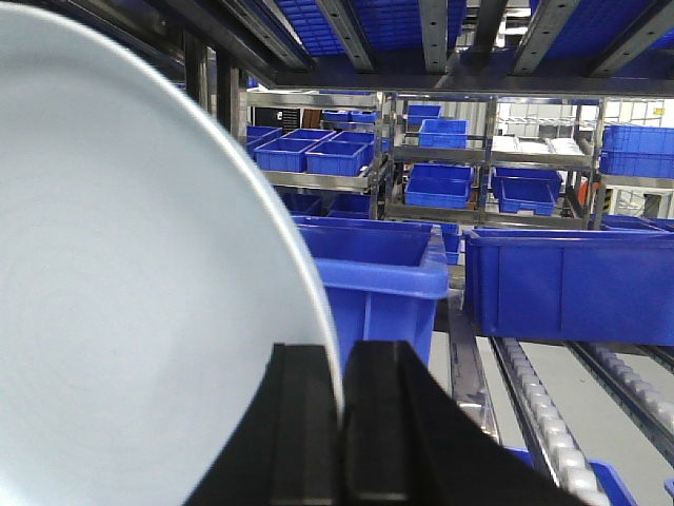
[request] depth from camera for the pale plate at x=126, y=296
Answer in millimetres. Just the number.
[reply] 147
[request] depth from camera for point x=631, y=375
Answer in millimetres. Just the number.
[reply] 714
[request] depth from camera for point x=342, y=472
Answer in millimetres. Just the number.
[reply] 79
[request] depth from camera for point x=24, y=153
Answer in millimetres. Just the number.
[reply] 148
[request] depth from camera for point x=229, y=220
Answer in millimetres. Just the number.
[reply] 132
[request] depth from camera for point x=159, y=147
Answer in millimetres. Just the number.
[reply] 133
